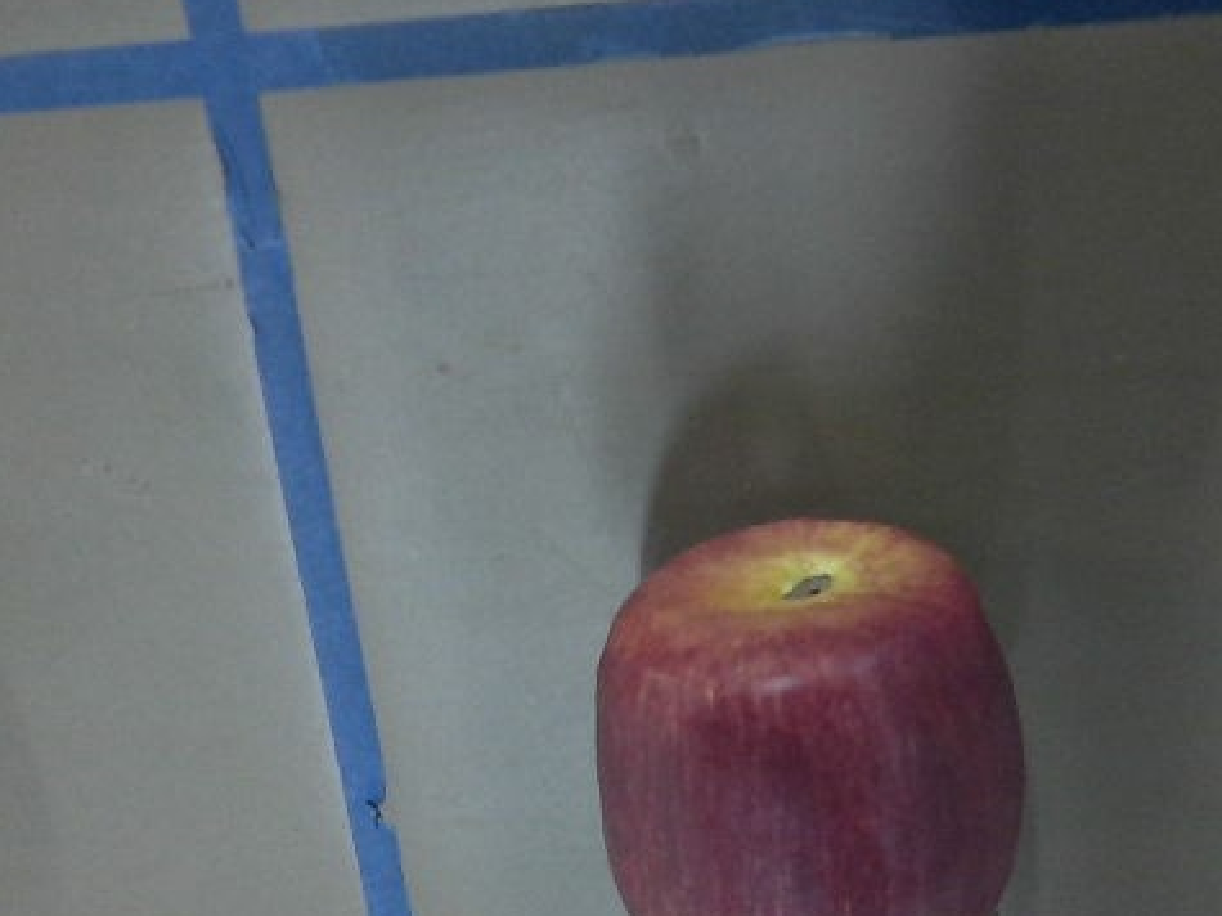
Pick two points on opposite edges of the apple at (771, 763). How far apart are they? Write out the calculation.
True size ~ 7.2 cm
Edges: (601, 783), (1020, 736)
Apparent size = sqrt((1020 - 601)**2 + (783 - 736)**2) = 422 px
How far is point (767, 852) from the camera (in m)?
0.184
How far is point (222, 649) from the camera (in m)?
0.252
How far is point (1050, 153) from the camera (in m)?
0.213
